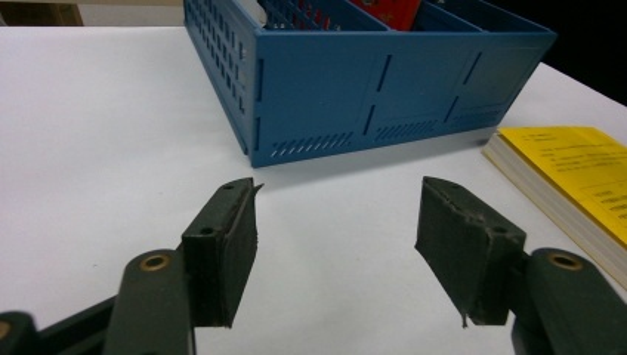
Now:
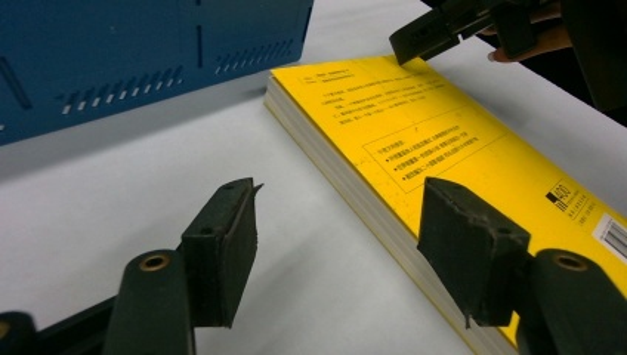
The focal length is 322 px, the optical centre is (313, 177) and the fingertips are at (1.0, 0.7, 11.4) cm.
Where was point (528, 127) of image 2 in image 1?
out of view
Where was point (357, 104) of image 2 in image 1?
[566, 159]
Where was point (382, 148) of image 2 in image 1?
[596, 193]
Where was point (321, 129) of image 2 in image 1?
[544, 173]
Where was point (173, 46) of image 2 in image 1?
[439, 107]
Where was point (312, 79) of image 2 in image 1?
[527, 137]
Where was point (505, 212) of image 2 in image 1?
out of view
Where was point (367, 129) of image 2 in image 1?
[579, 178]
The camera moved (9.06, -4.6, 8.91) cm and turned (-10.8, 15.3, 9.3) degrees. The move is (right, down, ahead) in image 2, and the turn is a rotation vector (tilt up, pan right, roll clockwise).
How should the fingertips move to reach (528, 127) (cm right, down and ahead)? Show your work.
Match in image 1: out of view, so can't triangulate
Depth ≈ 27.2 cm
Right of the camera ≈ 18.4 cm
Down from the camera ≈ -4.3 cm
From the fingertips = (right, down, depth) - fingertips = (18.4, -4.3, 27.2) - (1.0, 0.7, 11.4) = (17.4, -5.0, 15.8) cm
Between the fingers? no
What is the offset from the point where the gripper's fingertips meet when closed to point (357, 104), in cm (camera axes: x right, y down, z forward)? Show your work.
Match in image 1: (566, 159)
Lens distortion: small
With the camera's turn undone = (566, 159) rotated by (10.8, -15.3, -9.3) degrees = (445, 74)
Disparity in x = 445 - 357 = 88 px
Pixels from centre = 445 - 313 = 132 px
Depth = (focal length * move right - pixels from centre * move ahead) / disparity = (322 * 9.06 - 132 * 8.91) / 88 = (2917.32 - 1176.12) / 88 = 1741.2 / 88 = 19.8 cm
Right of the camera = (x - centre x) * depth / focal length = (357 - 313) * 19.8 / 322 = 2.7 cm
Down from the camera = (y - centre y) * depth / focal length = (104 - 177) * 19.8 / 322 = -4.5 cm
From the fingertips = (right, down, depth) - fingertips = (2.7, -4.5, 19.8) - (1.0, 0.7, 11.4) = (1.7, -5.2, 8.4) cm
Between the fingers? no
